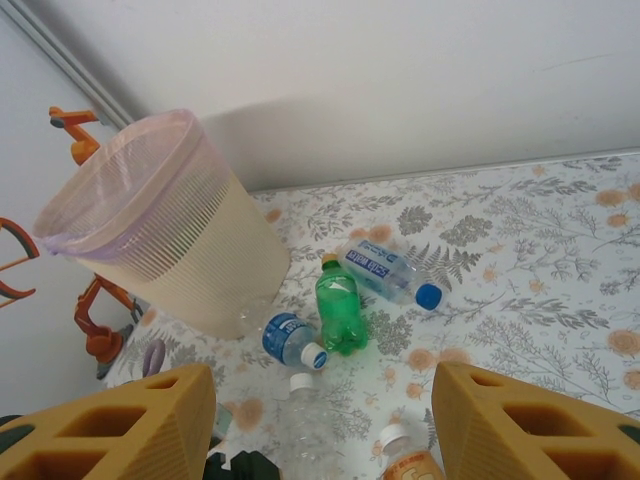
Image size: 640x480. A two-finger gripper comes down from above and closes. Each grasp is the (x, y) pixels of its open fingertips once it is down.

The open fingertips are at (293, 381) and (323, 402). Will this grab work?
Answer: Yes

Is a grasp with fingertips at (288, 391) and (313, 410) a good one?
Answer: Yes

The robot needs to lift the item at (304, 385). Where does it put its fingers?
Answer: [[288, 381], [324, 409]]

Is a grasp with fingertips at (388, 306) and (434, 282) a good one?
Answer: No

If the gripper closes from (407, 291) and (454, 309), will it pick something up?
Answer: No

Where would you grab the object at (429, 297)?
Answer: [[412, 319], [446, 284]]

